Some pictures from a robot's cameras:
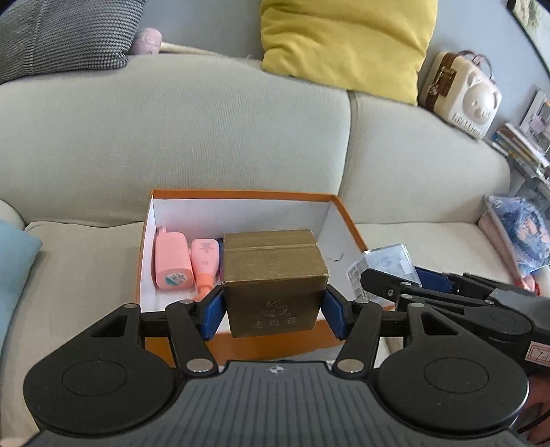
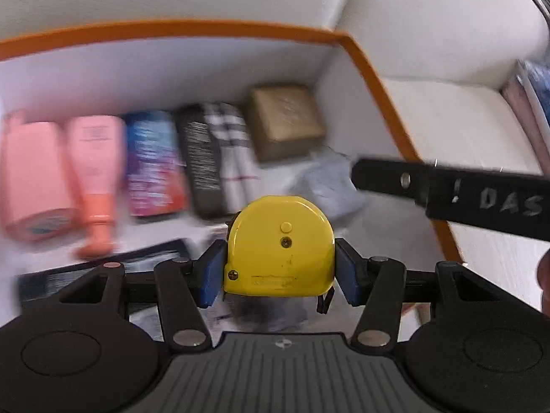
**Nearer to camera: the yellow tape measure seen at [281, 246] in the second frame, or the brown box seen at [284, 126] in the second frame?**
the yellow tape measure

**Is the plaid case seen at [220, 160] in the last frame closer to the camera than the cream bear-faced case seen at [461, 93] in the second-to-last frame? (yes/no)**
yes

